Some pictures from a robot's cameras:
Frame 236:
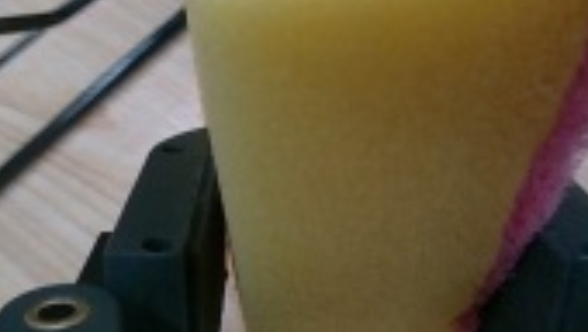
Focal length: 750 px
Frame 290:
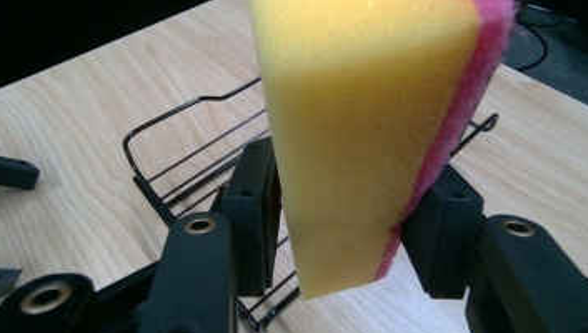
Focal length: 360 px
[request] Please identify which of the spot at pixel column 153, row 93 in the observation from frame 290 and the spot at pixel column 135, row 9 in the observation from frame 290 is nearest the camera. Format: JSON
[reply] {"result": "spot at pixel column 153, row 93 in the observation from frame 290"}
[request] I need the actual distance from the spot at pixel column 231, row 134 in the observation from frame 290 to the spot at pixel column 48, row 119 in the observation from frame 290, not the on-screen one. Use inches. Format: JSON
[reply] {"result_in": 6.5}
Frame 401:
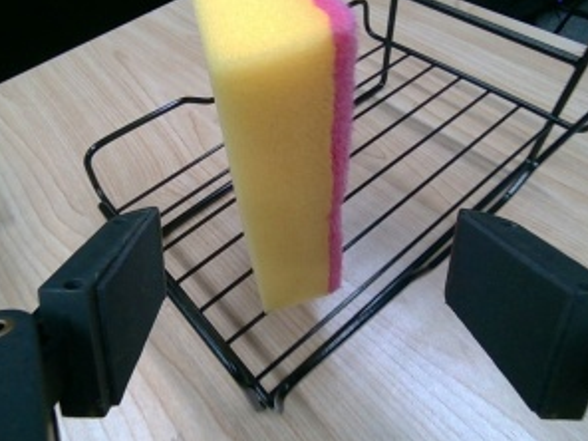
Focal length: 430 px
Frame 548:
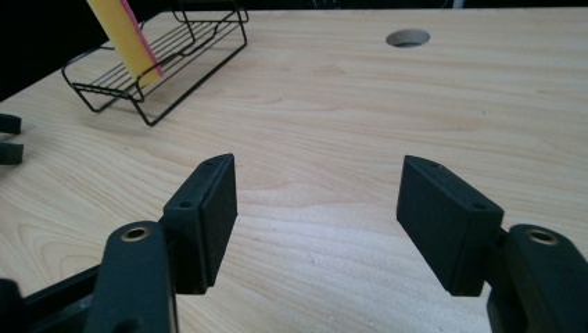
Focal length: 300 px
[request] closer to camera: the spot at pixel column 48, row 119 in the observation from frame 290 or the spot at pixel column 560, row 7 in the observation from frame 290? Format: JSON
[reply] {"result": "spot at pixel column 48, row 119 in the observation from frame 290"}
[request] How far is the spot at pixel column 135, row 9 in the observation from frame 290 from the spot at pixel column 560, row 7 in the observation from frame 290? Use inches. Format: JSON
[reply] {"result_in": 67.7}
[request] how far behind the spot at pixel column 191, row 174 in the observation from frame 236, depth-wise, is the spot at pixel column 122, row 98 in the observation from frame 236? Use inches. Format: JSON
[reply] {"result_in": 3.9}
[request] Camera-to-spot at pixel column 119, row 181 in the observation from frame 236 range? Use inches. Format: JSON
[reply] {"result_in": 7.0}
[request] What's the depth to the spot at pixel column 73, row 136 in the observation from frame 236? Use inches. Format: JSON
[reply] {"result_in": 7.3}
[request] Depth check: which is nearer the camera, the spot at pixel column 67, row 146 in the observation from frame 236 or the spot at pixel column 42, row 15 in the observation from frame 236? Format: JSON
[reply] {"result": "spot at pixel column 67, row 146 in the observation from frame 236"}
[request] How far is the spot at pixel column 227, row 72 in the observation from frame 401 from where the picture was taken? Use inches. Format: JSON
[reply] {"result_in": 3.1}
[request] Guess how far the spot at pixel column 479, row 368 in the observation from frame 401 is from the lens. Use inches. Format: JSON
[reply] {"result_in": 7.1}
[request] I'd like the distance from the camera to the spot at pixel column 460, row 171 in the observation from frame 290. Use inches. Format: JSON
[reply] {"result_in": 10.3}
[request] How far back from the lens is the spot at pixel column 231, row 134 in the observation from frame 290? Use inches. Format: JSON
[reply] {"result_in": 11.7}
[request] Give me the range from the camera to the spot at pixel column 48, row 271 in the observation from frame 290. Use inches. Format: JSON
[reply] {"result_in": 9.2}
